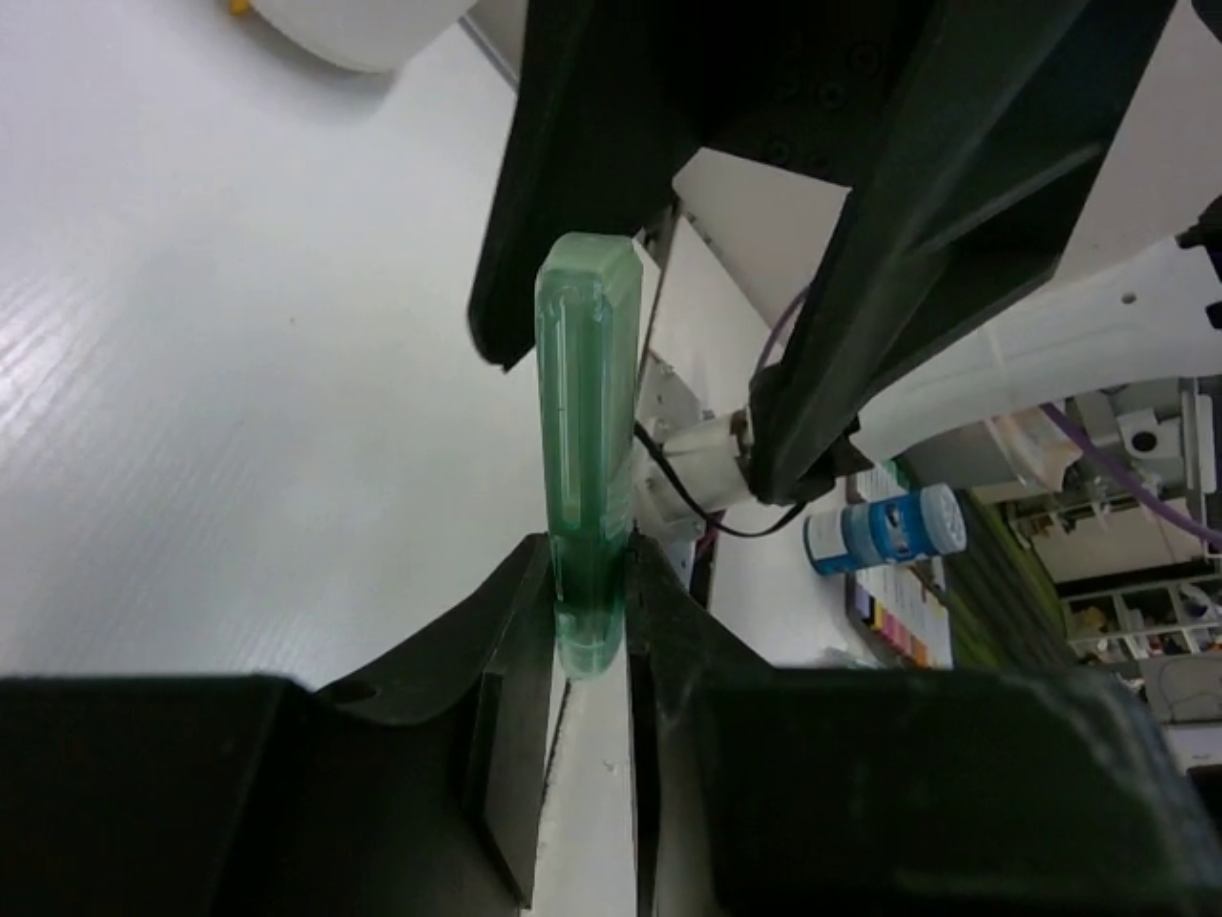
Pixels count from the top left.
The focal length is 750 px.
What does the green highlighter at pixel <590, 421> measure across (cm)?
1.5 cm
